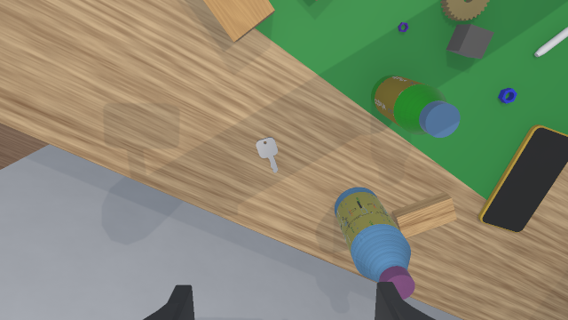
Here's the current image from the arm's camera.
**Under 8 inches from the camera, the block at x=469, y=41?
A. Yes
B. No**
B. No

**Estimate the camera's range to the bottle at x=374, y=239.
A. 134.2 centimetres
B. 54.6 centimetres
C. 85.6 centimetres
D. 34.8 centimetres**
D. 34.8 centimetres

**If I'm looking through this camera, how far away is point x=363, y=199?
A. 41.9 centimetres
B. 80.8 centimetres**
A. 41.9 centimetres

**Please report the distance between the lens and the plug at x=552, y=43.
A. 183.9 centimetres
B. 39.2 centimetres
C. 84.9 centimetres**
B. 39.2 centimetres

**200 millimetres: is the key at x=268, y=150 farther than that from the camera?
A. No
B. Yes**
B. Yes

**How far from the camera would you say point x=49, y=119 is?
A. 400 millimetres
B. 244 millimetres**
A. 400 millimetres

